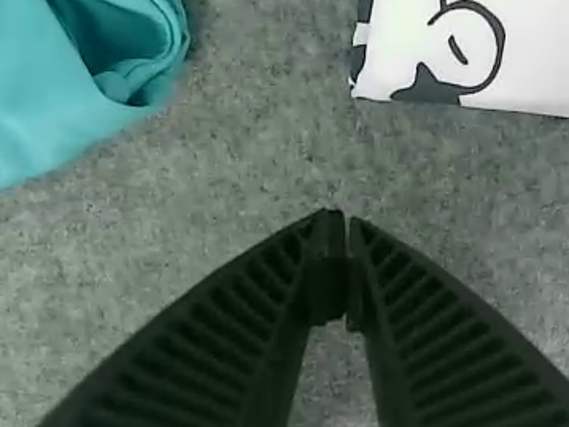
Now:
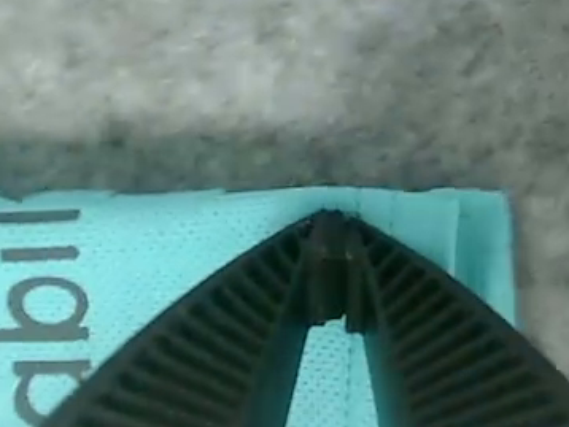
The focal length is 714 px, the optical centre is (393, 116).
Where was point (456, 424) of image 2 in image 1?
on the gripper
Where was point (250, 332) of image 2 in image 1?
on the gripper
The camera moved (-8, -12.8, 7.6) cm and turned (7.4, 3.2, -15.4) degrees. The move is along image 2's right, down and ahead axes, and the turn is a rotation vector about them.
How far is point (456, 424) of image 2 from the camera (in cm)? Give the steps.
Match in image 1: it moves with the camera, so can't triangulate
Estimated depth ≈ 8.3 cm
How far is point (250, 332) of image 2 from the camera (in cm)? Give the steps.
Match in image 1: it moves with the camera, so can't triangulate
Estimated depth ≈ 9.9 cm
